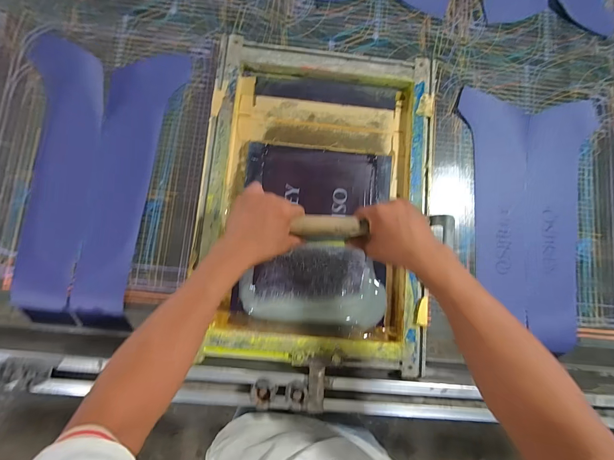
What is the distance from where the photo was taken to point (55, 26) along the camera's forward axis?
1.871 feet

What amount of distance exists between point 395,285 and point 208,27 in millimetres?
603

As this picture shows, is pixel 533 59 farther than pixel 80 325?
Yes

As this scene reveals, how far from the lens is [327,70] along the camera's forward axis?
22.02 inches

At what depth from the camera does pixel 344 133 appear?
570 millimetres

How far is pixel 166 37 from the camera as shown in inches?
22.77

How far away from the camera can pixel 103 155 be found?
21.35 inches

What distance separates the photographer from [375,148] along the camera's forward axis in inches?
22.50

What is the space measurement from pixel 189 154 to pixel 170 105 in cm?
9.7

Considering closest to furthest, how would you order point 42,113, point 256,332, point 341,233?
1. point 341,233
2. point 256,332
3. point 42,113

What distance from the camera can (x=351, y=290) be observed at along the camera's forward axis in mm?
533

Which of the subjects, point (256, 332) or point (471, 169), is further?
point (471, 169)

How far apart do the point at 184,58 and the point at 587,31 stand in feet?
2.672

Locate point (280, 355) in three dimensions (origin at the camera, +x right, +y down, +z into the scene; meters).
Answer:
(-0.044, 0.206, 0.497)

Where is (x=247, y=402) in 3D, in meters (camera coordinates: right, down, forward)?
(-0.089, 0.260, 0.457)

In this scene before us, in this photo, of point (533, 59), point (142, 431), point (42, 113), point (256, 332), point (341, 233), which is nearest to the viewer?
point (142, 431)

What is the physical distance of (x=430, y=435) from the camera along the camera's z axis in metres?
1.360

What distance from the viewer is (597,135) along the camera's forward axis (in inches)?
23.46

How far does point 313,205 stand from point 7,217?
53.2cm

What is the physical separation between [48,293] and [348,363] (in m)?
0.511

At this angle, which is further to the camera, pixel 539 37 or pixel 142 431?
pixel 539 37

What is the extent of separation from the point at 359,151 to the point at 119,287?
484 millimetres

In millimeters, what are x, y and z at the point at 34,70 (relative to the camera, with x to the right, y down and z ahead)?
(-507, -297, 565)
